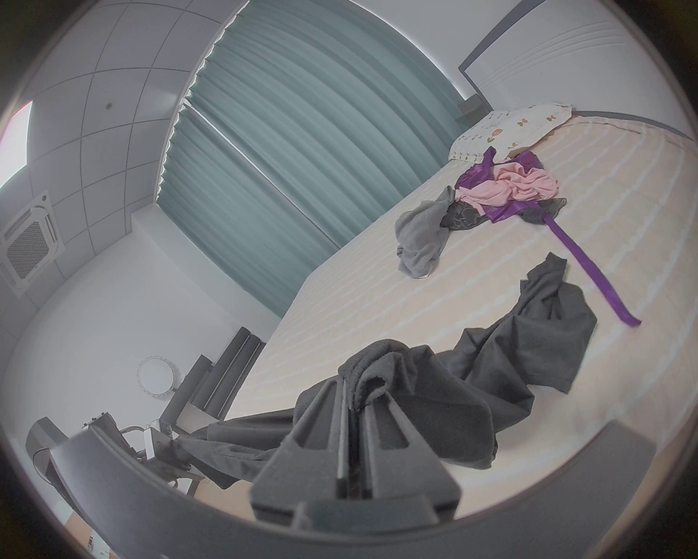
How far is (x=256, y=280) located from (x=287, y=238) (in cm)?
90.2

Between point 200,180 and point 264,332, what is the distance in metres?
2.187

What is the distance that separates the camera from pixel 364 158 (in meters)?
1.391

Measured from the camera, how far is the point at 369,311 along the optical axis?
21.31 inches

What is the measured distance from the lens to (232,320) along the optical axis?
2.337 meters

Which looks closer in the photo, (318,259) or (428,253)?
(428,253)

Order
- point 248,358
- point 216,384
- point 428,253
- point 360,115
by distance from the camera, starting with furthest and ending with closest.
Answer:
point 248,358, point 216,384, point 360,115, point 428,253

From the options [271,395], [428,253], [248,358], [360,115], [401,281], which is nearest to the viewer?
[428,253]

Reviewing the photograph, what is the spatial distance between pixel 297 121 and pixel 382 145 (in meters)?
0.748

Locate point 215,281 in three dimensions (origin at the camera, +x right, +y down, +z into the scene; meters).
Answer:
(-1.877, 0.023, 2.323)

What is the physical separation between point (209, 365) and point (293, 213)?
6.625 ft

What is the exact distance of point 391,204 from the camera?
1.583 m

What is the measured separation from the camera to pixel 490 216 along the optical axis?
392mm

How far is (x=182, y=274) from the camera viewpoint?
201.4cm

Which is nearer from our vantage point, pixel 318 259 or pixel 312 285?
pixel 312 285

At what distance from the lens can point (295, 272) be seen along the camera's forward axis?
225.4 cm

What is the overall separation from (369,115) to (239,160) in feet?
4.280

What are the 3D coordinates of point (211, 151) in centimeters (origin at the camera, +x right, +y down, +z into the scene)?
(-146.1, -136.9, 148.8)

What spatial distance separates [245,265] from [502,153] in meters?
2.677

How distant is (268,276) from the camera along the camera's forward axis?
2367mm

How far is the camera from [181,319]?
2008mm

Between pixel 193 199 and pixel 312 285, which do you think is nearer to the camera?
pixel 312 285

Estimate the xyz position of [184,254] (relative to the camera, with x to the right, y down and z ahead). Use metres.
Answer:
(-2.295, -0.359, 2.114)
